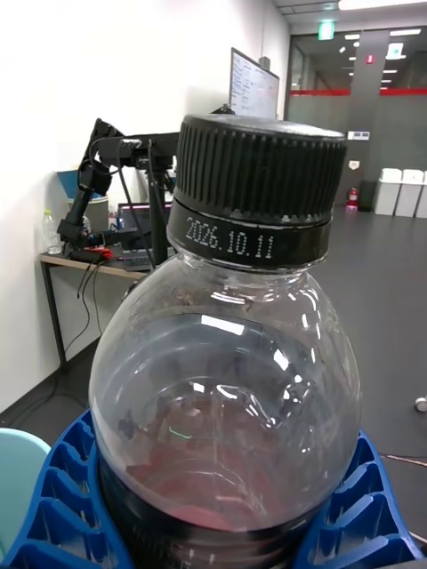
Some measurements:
(1) Can you measure the spot at pixel x=132, y=51 to the spot at pixel x=310, y=48 in m? Reply in plain English.
Solution: It's about 4.61 meters.
(2) Which is further into the scene, the spot at pixel x=25, y=283 or the spot at pixel x=310, y=48? Reply in plain English.
Solution: The spot at pixel x=310, y=48 is further.
(3) I want to know how far the spot at pixel x=44, y=444 is from the camera. [m] Reply in plain English.
Solution: Approximately 0.27 meters.
(4) Depth of the spot at pixel x=92, y=123 from the viewer in m? Reply in plain English.
Solution: Close to 1.83 meters.
(5) Report the point-to-point distance between the spot at pixel x=25, y=283 and the spot at pixel x=92, y=123. [m] Reply in plain English.
Solution: About 0.90 meters, straight-line.
